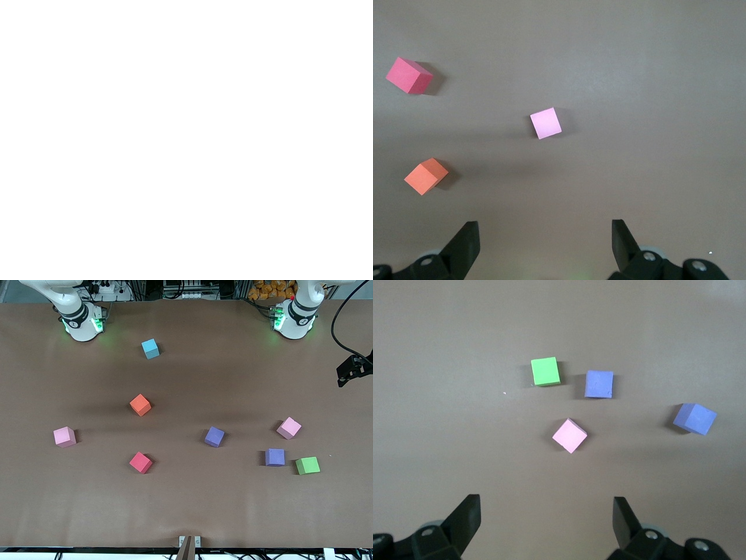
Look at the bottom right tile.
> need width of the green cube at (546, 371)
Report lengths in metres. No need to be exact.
0.06 metres
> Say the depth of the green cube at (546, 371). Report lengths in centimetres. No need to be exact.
54 centimetres
